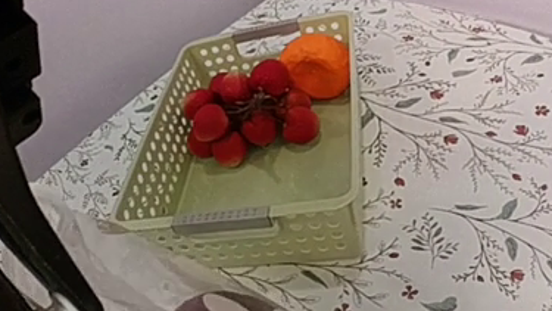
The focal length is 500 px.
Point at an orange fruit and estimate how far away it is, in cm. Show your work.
Pixel: (317, 59)
Edges: (315, 34), (315, 98)
Apparent size = 98 − 34 = 64 px
True size ≈ 7.1 cm
Depth = focal length × true size ÷ apparent size = 500 × 7.1 ÷ 64 = 55.5 cm
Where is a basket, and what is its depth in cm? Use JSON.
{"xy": [287, 207], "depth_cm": 36.0}
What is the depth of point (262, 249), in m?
0.415
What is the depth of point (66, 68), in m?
0.677
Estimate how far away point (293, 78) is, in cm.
53.2
